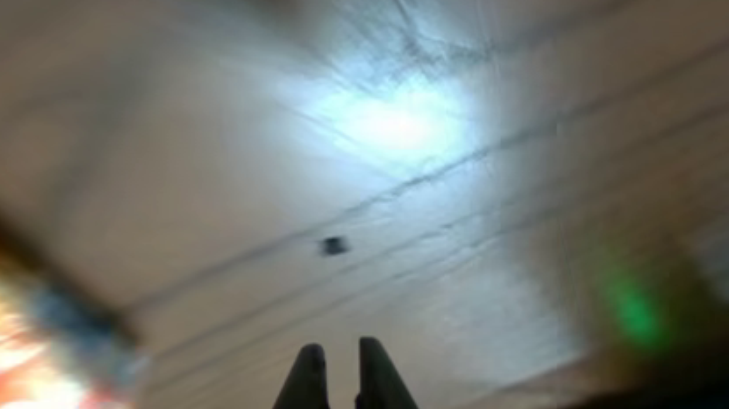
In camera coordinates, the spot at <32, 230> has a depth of 15 cm.
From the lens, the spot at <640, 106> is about 14 cm away.
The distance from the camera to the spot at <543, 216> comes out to 16 cm.
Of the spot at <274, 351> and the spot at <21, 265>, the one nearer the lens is the spot at <21, 265>.
